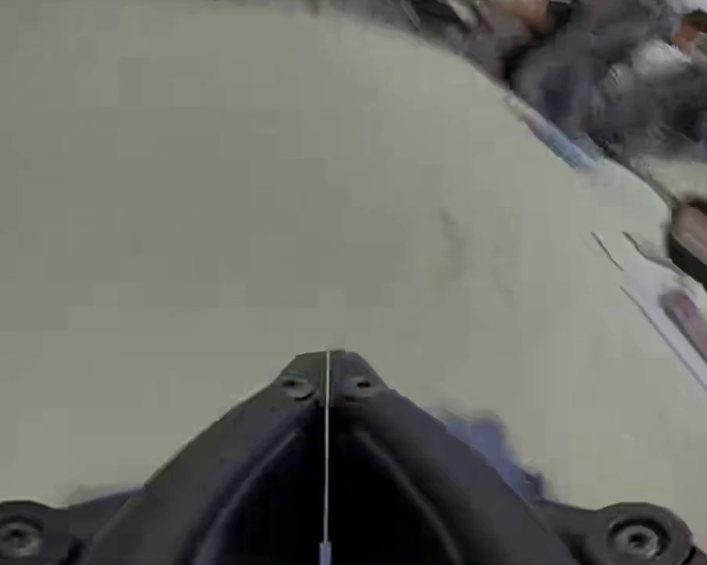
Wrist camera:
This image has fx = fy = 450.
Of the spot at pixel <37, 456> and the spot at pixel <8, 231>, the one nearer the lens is the spot at pixel <37, 456>.
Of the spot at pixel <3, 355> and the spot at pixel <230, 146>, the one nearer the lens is the spot at pixel <3, 355>.
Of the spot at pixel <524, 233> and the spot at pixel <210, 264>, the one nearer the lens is the spot at pixel <210, 264>.
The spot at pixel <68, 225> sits 27.8 cm from the camera.
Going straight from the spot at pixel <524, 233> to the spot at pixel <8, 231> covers 50.9 cm.
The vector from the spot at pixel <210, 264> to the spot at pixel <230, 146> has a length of 16.4 cm.
